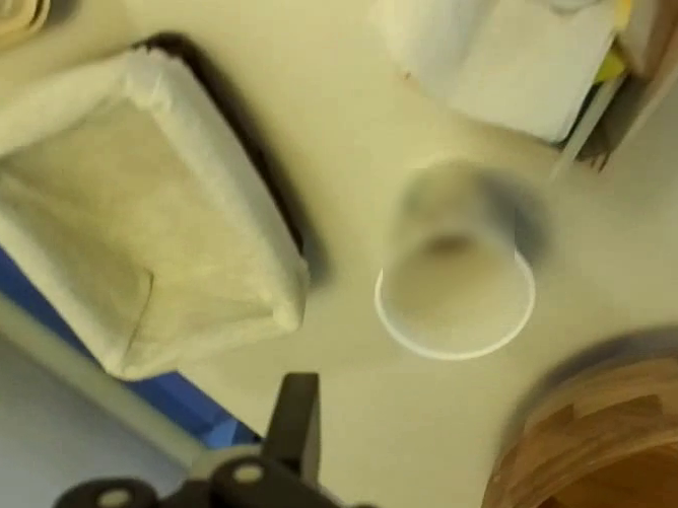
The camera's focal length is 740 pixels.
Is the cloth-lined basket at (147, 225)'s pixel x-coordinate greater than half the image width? no
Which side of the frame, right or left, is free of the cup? left
